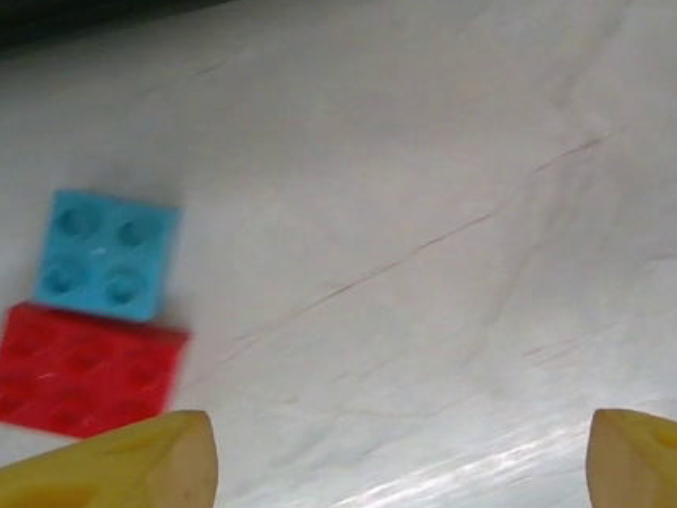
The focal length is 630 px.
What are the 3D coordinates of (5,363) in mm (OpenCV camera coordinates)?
(-90, 29, 180)

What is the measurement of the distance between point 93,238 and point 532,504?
164mm

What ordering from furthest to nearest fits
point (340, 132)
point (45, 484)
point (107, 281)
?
1. point (340, 132)
2. point (107, 281)
3. point (45, 484)

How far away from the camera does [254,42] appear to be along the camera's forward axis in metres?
0.19

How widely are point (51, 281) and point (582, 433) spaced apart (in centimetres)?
17.4

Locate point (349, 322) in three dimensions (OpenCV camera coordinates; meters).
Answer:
(0.004, 0.022, 0.204)

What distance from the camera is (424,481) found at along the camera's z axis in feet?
0.69

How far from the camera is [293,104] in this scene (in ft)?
0.64

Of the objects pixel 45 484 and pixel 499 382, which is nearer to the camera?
pixel 45 484

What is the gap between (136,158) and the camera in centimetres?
19.5

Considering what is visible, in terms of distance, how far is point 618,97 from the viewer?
0.660 ft

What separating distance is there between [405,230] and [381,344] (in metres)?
0.04

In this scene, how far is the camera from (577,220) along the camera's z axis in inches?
8.05

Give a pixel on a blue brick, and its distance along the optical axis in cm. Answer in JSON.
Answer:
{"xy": [107, 255], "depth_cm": 17.9}

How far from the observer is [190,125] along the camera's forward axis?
0.641ft

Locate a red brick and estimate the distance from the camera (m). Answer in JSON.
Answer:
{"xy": [83, 370], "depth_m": 0.182}

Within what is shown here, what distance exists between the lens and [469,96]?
0.20 metres

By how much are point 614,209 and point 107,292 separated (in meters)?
0.16

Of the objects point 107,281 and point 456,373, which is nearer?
point 107,281
